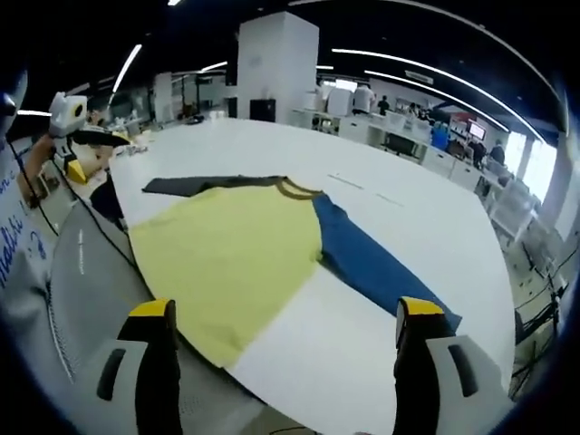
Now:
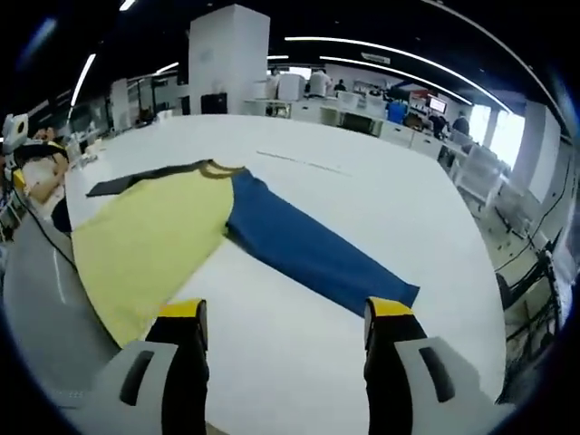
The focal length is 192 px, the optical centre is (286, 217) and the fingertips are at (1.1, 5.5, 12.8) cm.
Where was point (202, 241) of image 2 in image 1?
[299, 266]
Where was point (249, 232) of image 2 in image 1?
[343, 262]
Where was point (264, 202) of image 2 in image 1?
[347, 231]
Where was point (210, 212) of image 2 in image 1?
[300, 236]
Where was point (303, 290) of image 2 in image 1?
[388, 318]
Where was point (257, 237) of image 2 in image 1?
[350, 267]
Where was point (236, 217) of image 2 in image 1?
[328, 245]
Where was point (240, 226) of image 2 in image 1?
[335, 255]
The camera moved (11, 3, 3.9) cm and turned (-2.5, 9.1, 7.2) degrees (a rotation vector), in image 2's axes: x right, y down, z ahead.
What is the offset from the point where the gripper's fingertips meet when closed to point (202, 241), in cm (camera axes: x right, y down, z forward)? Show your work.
In image 1: (299, 266)
Lens distortion: too large to triangulate
Estimated depth ≈ 27.7 cm
Right of the camera ≈ -13.0 cm
Down from the camera ≈ 3.7 cm
From the fingertips = (right, down, depth) - fingertips = (-13.0, 3.7, 27.7) - (1.1, 5.5, 12.8) = (-14.1, -1.8, 14.9) cm
Between the fingers? no
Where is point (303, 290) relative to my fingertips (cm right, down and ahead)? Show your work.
In image 1: (388, 318)
Lens distortion: too large to triangulate
Estimated depth ≈ 22.8 cm
Right of the camera ≈ 2.1 cm
Down from the camera ≈ 9.1 cm
From the fingertips = (right, down, depth) - fingertips = (2.1, 9.1, 22.8) - (1.1, 5.5, 12.8) = (1.0, 3.6, 10.0) cm
Between the fingers? no
